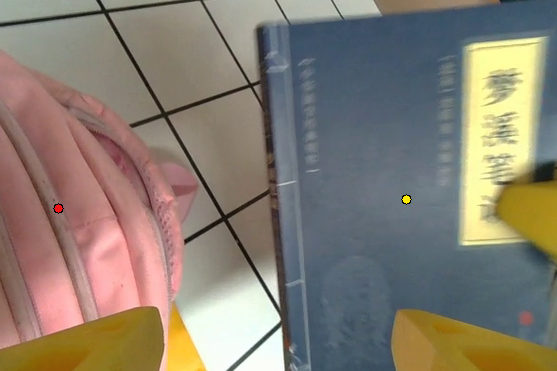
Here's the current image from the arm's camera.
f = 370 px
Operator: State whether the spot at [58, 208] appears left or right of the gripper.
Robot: left
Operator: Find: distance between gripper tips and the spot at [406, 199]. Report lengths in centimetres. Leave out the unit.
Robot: 10.3
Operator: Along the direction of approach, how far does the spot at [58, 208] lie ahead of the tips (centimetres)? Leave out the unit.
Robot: 8.2
